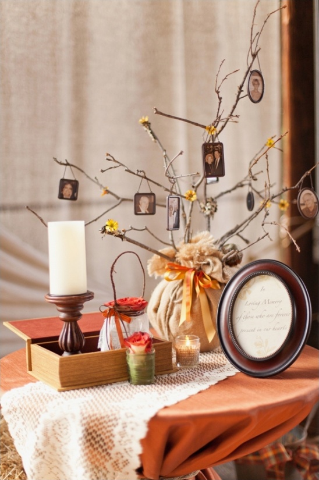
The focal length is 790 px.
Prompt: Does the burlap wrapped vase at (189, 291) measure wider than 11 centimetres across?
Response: Yes

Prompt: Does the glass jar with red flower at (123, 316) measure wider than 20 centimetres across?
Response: No

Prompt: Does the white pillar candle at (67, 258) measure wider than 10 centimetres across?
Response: No

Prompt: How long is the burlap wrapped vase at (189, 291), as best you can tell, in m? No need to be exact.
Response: 0.25 metres

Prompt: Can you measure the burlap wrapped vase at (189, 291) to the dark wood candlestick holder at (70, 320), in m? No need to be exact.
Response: 0.28 metres

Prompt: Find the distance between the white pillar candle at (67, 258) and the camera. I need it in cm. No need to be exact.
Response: 162 centimetres

